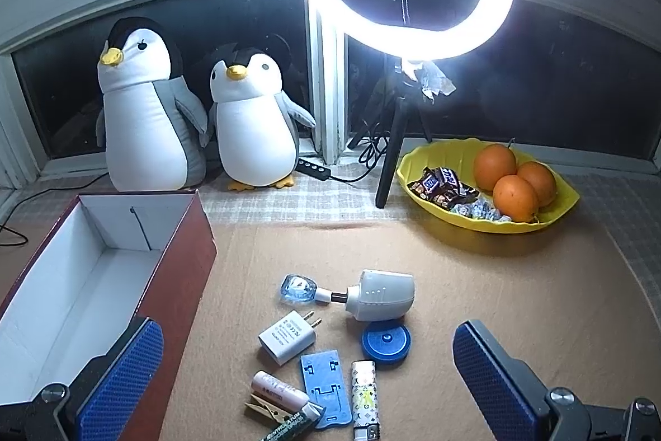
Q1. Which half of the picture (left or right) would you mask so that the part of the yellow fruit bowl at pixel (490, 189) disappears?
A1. right

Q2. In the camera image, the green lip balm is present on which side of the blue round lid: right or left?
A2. left

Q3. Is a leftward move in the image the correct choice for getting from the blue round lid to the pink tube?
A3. yes

